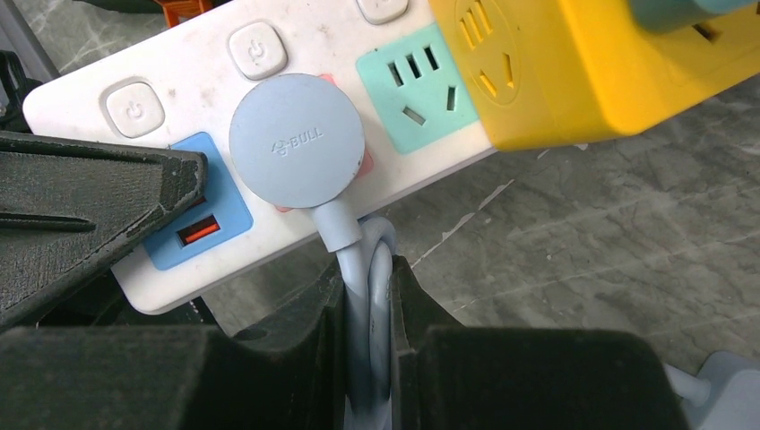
Prompt: Find the distance between the blue socket block at 407,71 and the camera. (in cm) Return JSON.
Response: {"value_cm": 12.1}

Prompt: Does the blue socket block at 407,71 fit in 1 cm of space side to side? Return JSON.
Response: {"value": false}

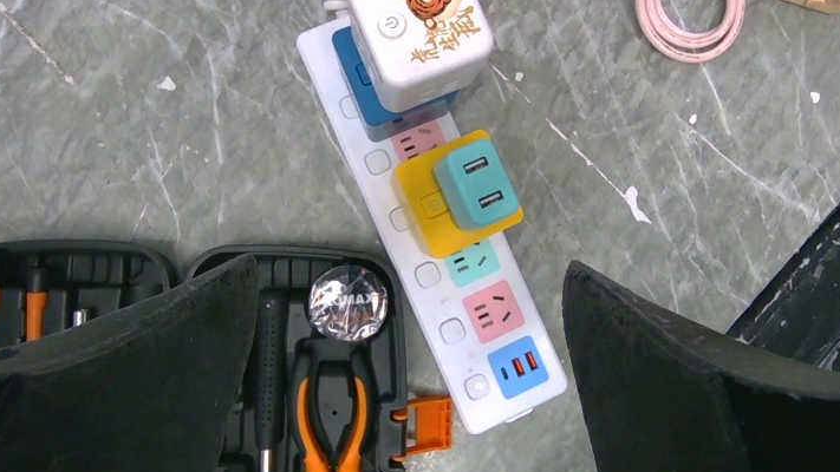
Prompt: Find the distance between the white power strip and the camera. (in cm) Return JSON.
Response: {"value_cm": 34.8}

Prompt: Does the blue USB block at 471,178 fit in 2 cm of space side to side? Return JSON.
Response: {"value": false}

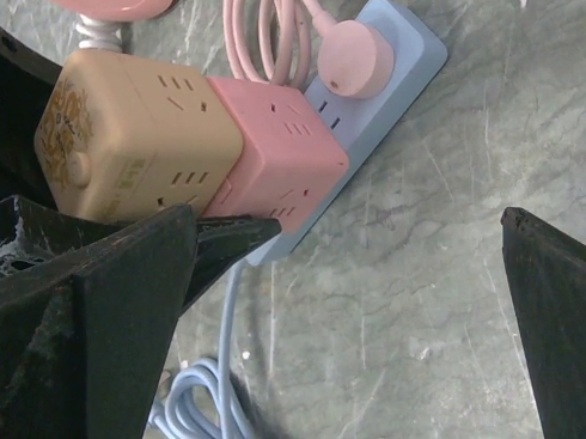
Prompt: Find the distance between the pink socket block and the camera. (in cm) Return JSON.
Response: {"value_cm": 22.9}

